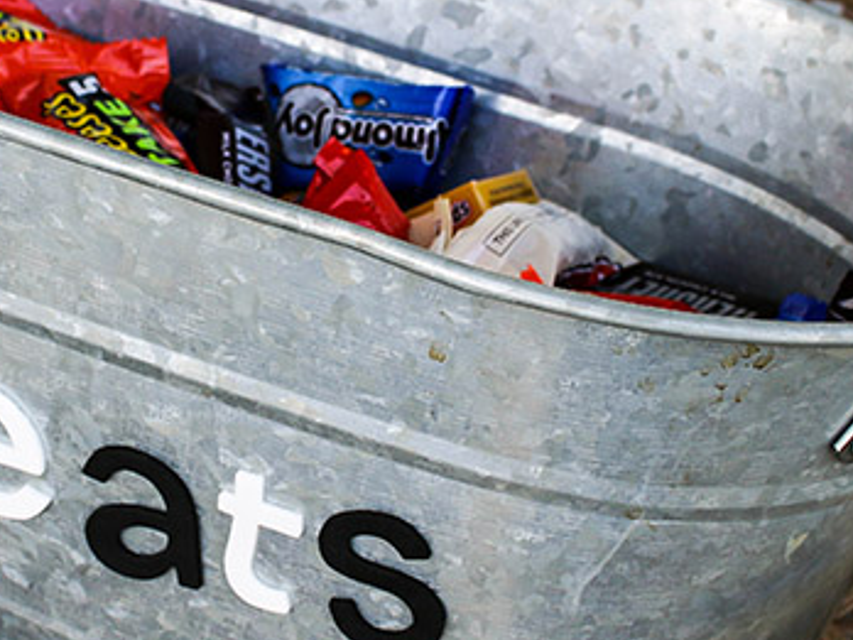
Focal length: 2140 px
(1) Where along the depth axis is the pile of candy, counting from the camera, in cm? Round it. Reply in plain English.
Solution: Estimated at 63 centimetres.
